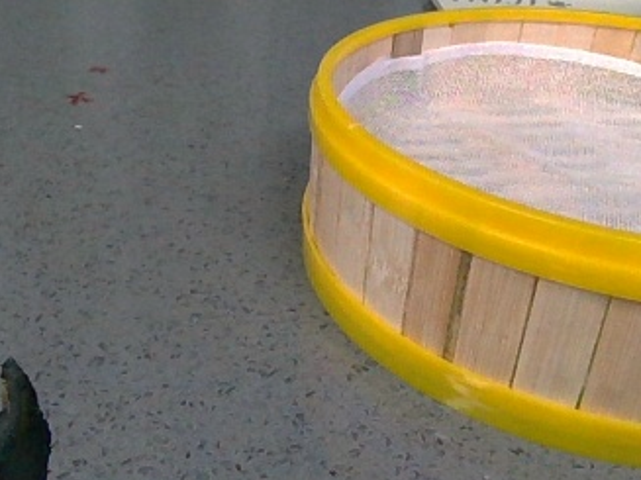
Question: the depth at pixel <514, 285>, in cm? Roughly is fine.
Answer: 20cm.

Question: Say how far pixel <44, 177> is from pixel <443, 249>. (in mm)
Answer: 202mm.

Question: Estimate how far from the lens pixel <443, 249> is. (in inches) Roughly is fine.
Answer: 8in.

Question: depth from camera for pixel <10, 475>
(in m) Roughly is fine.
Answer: 0.08m.

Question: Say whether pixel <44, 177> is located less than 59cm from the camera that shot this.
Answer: Yes.

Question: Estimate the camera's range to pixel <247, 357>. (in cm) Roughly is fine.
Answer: 24cm.

